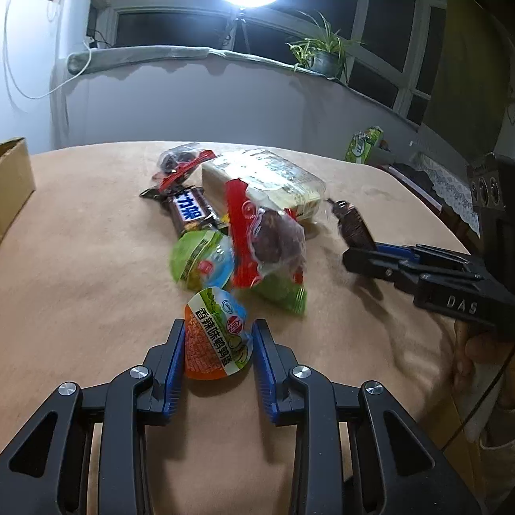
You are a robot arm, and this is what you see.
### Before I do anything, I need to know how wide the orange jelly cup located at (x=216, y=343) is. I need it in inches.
The orange jelly cup located at (x=216, y=343): about 1.0 in.

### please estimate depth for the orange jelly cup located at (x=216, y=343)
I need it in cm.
9.6 cm from the camera.

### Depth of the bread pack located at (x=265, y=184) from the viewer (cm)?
20.1 cm.

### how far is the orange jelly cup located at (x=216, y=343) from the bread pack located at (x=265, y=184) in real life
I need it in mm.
151 mm

